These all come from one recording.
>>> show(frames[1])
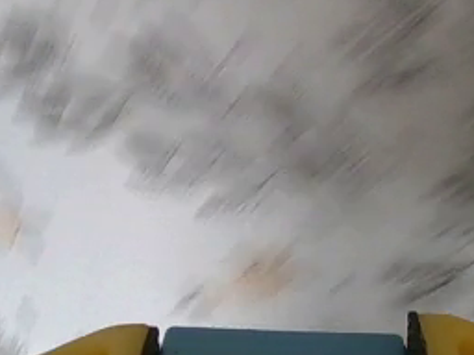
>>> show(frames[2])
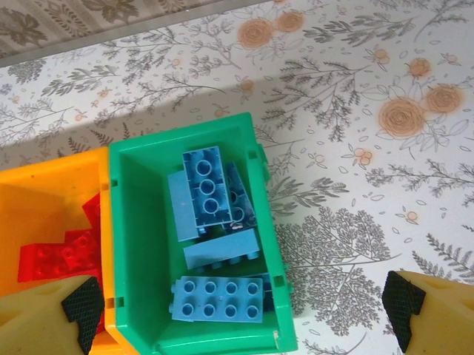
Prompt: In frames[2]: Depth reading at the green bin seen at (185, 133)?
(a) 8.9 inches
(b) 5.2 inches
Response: a

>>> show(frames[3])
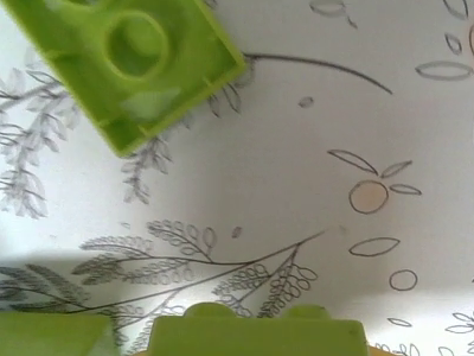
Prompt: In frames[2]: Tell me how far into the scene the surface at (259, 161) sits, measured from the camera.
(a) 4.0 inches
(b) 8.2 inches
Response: b

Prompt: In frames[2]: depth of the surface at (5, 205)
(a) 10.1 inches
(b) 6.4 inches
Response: a

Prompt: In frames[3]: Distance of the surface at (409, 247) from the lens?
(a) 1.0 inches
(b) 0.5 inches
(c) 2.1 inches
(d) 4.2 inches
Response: d

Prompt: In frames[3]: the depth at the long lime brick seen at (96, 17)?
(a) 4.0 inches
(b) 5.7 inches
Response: a

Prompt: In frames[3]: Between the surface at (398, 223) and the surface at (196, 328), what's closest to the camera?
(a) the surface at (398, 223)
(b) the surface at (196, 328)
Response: b

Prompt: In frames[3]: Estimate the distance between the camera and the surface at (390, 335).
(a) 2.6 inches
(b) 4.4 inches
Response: b

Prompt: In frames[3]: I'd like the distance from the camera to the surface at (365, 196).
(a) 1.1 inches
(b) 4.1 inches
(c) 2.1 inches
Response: b

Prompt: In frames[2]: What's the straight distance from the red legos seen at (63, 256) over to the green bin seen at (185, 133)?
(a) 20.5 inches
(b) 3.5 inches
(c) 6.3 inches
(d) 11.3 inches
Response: c

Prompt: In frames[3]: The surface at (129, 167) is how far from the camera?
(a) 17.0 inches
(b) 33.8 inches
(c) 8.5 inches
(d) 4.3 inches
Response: d

